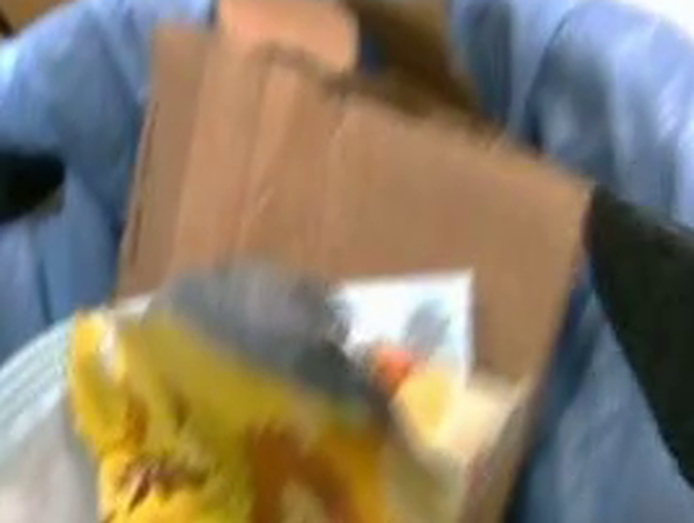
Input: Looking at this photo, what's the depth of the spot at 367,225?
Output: 20.6 cm.
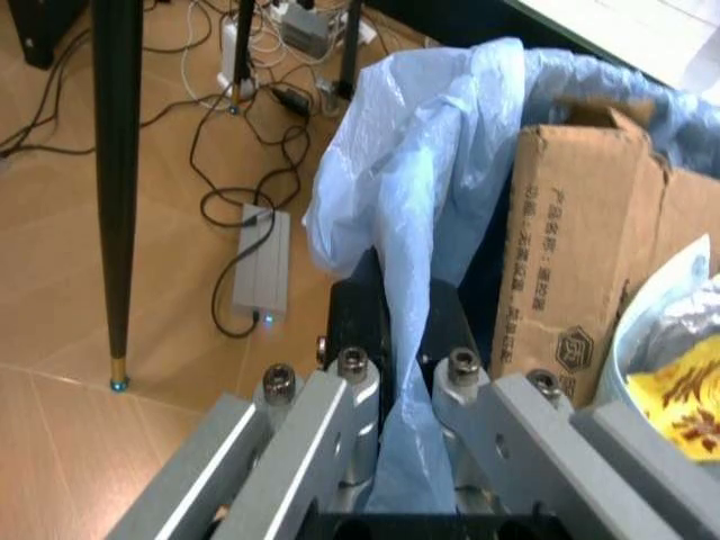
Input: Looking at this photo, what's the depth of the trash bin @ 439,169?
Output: 11.4 cm.
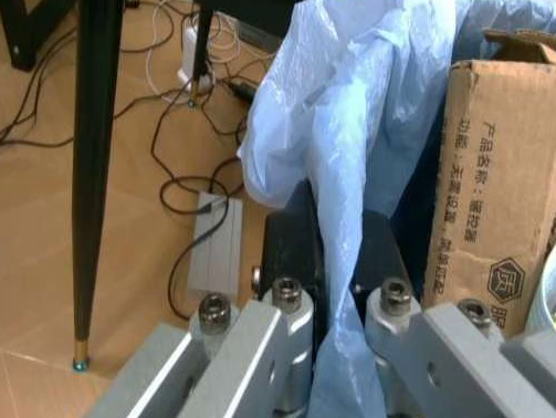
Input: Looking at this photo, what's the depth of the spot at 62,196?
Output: 98.4 cm.
